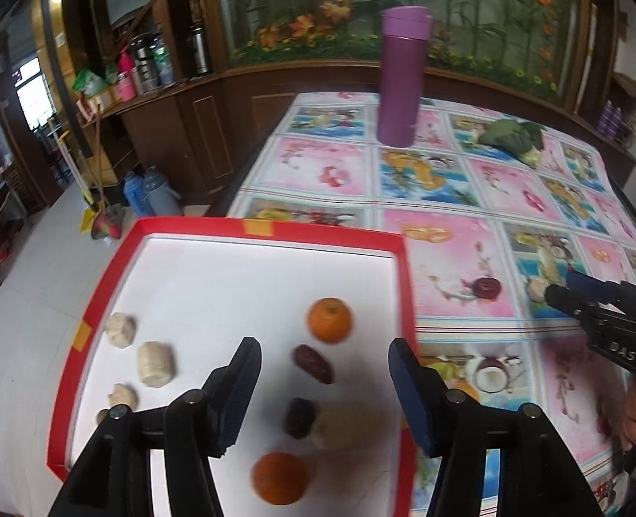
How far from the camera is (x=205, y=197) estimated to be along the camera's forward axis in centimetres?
150.7

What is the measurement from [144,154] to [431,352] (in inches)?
67.19

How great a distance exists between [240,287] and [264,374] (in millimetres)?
78

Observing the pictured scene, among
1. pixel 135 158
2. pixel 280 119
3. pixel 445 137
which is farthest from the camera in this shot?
pixel 135 158

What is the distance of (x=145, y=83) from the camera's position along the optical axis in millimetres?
1100

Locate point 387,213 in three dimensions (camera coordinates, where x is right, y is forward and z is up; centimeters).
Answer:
(7.5, 28.8, 4.9)

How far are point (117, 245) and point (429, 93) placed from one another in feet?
6.47

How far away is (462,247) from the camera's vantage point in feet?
0.83

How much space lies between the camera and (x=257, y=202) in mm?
297

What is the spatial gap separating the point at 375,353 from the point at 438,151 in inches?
13.49

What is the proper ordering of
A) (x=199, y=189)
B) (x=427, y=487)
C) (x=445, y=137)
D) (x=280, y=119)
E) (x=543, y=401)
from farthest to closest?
(x=199, y=189) → (x=280, y=119) → (x=445, y=137) → (x=543, y=401) → (x=427, y=487)

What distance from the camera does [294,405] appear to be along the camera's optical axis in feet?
0.49

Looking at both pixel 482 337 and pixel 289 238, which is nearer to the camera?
pixel 482 337

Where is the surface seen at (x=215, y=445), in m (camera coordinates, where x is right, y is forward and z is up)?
(-0.030, 0.062, -0.053)

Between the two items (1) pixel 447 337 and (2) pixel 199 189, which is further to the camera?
(2) pixel 199 189

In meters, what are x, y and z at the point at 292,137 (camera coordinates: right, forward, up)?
(-0.040, 0.400, 0.190)

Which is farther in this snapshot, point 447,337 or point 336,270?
point 336,270

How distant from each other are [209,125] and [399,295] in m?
1.41

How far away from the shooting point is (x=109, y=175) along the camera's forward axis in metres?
1.48

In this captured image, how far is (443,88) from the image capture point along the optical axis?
974 millimetres

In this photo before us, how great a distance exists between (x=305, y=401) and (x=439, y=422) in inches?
4.12

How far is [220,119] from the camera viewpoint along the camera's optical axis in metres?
1.25

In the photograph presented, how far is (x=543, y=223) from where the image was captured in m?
0.27
